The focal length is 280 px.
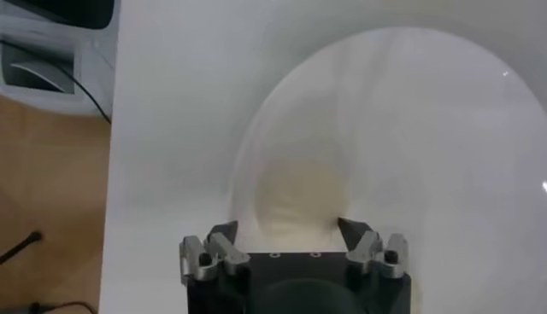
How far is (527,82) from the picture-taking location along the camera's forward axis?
0.27 meters

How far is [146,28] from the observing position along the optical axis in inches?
9.48

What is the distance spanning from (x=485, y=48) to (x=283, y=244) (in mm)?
268

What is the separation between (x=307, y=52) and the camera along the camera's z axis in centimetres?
25.4

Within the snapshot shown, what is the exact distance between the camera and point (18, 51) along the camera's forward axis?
0.69m

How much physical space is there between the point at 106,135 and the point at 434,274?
0.98 meters

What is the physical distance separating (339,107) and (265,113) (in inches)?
2.67

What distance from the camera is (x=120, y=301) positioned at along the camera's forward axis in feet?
0.83

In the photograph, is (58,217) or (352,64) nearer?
(352,64)

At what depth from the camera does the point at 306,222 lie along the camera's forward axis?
258mm

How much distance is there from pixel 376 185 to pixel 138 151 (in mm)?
219

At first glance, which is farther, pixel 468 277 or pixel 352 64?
pixel 468 277

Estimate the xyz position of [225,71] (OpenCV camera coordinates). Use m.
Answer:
(-0.045, -0.081, 0.249)

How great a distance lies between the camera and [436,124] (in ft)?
0.86

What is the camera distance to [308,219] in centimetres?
25.8

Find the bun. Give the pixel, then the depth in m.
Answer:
(297, 192), 0.254 m

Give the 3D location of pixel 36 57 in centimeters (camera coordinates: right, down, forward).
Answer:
(-59.5, -26.1, 69.3)
